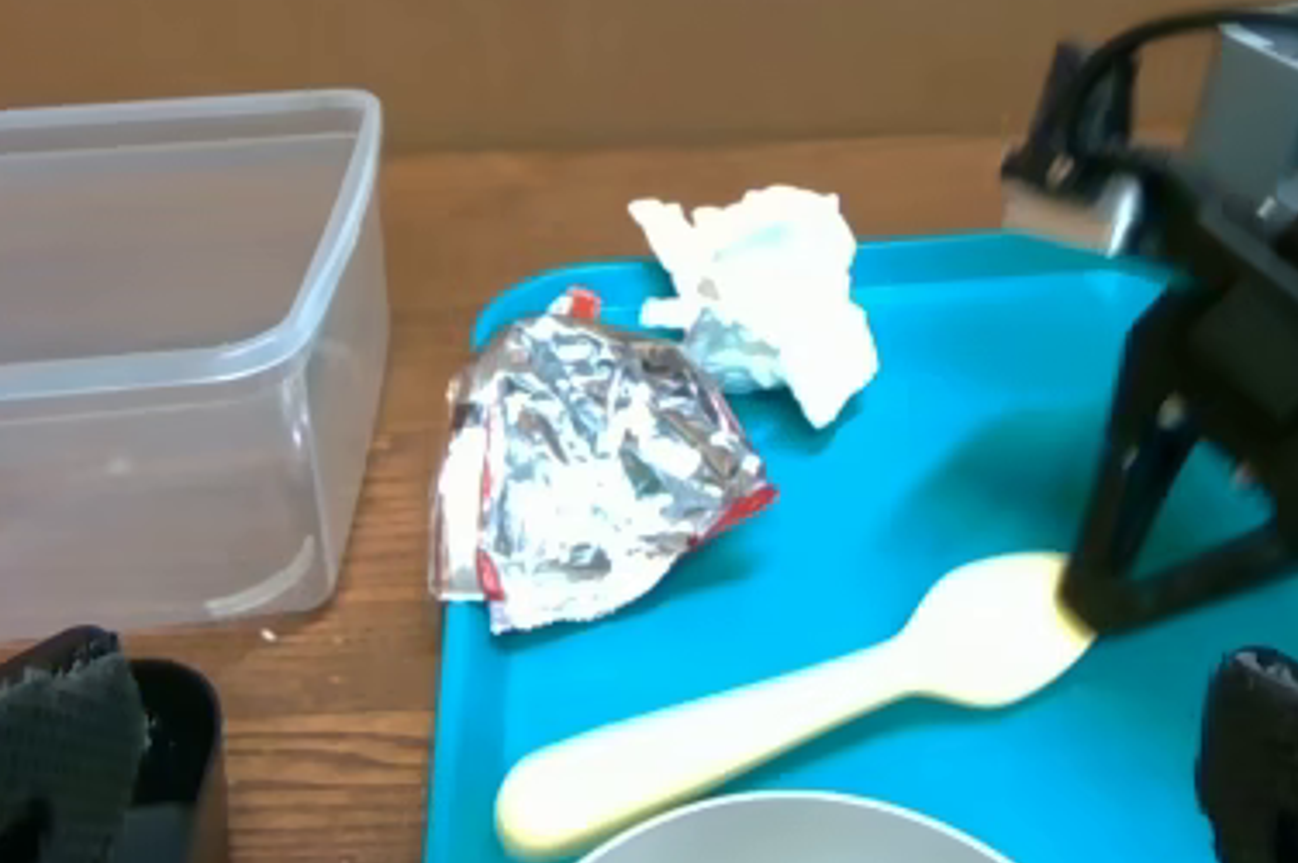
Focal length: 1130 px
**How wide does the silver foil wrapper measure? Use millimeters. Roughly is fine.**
roughly 95mm

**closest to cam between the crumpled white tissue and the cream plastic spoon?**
the cream plastic spoon

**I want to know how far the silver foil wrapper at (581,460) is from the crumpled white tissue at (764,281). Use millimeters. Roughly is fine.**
roughly 105mm

